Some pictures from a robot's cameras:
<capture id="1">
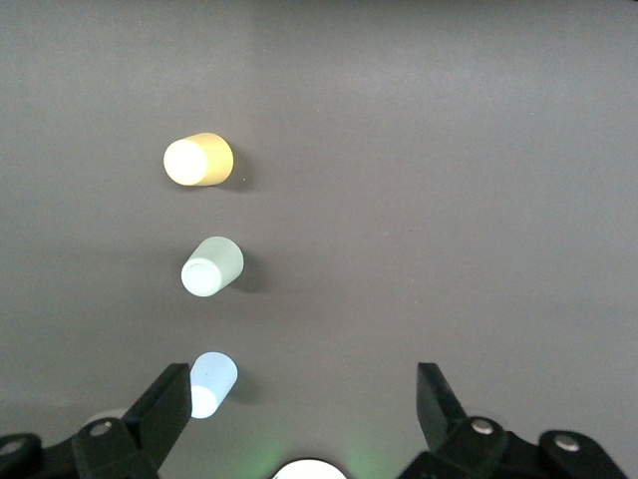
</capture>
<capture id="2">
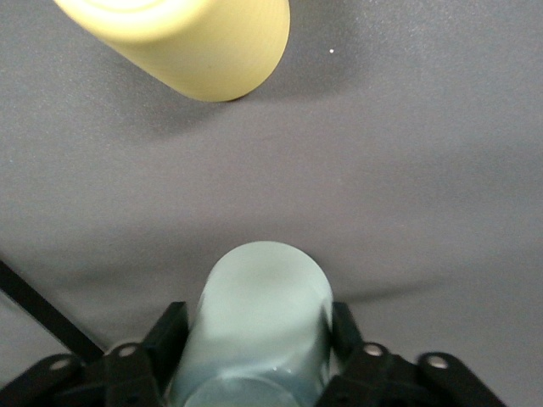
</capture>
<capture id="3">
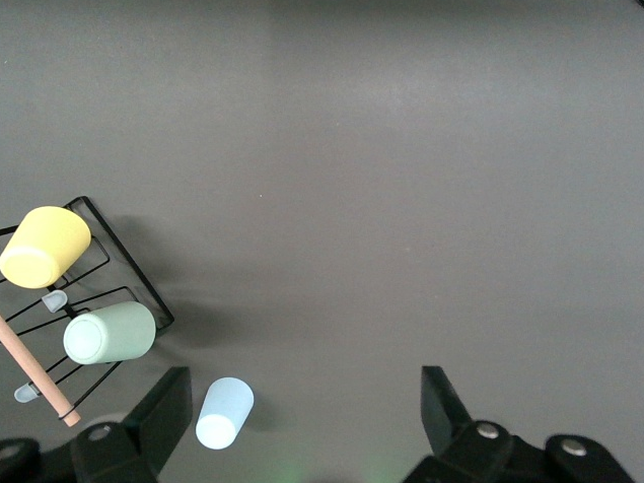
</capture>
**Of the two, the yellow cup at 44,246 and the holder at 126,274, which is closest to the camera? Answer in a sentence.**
Of the yellow cup at 44,246 and the holder at 126,274, the one in front from the camera's view is the yellow cup.

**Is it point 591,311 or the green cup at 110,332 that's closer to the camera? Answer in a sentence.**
Comparing point 591,311 with the green cup at 110,332, the nearer to the camera is the green cup at 110,332.

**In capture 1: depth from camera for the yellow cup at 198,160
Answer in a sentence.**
Along the camera's viewing axis, the yellow cup at 198,160 is 48.2 centimeters out.

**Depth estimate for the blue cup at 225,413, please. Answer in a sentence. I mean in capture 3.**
The camera is separated from the blue cup at 225,413 by 55.8 centimeters.

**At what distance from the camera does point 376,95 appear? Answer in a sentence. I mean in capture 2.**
The distance between the lens and point 376,95 is 16.4 centimeters.

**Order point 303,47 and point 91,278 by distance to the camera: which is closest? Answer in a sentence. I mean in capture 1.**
Depth-wise, of point 303,47 and point 91,278, the nearer is point 303,47.

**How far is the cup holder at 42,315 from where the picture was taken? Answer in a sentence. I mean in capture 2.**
The z-distance from the camera to the cup holder at 42,315 is 19.5 centimeters.

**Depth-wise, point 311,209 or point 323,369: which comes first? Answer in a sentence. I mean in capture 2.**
Of point 311,209 and point 323,369, the camera is closer to point 323,369.

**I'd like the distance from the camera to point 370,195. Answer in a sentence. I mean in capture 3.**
Point 370,195 sits 55.8 centimeters from the camera.

